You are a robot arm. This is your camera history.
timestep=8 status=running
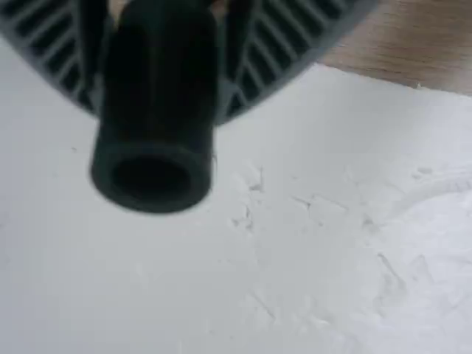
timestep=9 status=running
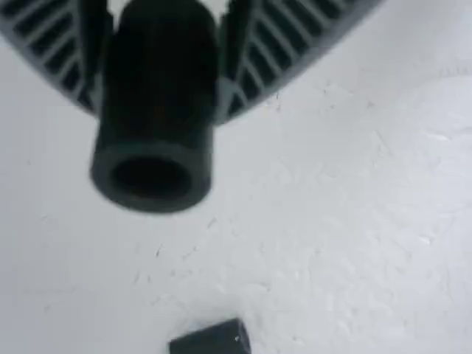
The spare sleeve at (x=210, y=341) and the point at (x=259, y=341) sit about 40 mm from each other.
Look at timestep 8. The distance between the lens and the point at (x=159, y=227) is 237 mm.
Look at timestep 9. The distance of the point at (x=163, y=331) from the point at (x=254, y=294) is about 79 mm.
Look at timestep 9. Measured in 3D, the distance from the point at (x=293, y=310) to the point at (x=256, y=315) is 30 mm.
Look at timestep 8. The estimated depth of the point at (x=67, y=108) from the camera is 215 mm.
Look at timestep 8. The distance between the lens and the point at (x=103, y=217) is 235 mm.
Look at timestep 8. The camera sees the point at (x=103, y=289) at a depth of 249 mm.
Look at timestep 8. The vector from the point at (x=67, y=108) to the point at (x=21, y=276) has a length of 133 mm.
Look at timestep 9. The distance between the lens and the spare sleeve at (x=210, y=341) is 264 mm.
